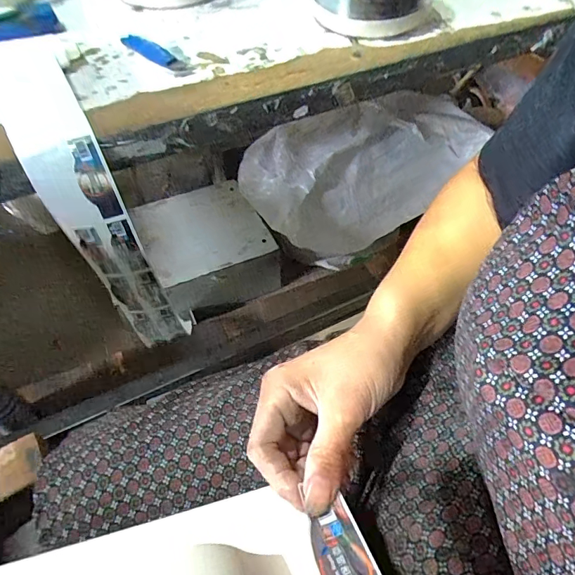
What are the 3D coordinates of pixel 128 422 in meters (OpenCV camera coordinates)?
(-0.128, 0.108, 0.341)

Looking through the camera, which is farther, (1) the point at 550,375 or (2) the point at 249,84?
(2) the point at 249,84

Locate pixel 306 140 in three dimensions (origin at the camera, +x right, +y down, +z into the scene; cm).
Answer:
(3.4, -25.4, 73.4)

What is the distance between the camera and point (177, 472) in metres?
0.31

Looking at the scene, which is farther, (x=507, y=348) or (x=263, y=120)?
(x=263, y=120)

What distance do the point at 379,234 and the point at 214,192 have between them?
0.47 metres

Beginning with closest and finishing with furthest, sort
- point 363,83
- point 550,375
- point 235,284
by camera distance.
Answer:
point 550,375 → point 363,83 → point 235,284

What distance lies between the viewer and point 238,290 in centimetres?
103.0

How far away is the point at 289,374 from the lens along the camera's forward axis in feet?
0.85

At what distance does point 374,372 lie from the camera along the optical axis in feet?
0.81

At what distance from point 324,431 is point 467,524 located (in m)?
0.10

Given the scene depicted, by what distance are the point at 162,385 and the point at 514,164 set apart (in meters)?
0.67

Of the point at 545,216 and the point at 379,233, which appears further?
the point at 379,233

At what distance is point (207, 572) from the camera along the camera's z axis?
0.17m

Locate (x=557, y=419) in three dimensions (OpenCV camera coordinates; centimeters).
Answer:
(11.1, 5.4, 17.4)

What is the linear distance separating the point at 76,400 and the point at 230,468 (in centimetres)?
55.1

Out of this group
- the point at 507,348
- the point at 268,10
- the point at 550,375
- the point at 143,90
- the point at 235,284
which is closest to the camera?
the point at 550,375

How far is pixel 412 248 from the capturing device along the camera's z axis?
0.33 m

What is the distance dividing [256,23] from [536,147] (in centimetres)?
63.3

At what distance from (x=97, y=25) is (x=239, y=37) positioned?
0.758 feet

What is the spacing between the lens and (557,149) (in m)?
0.26

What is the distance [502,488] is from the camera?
21.1 cm

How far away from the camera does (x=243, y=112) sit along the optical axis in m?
0.46
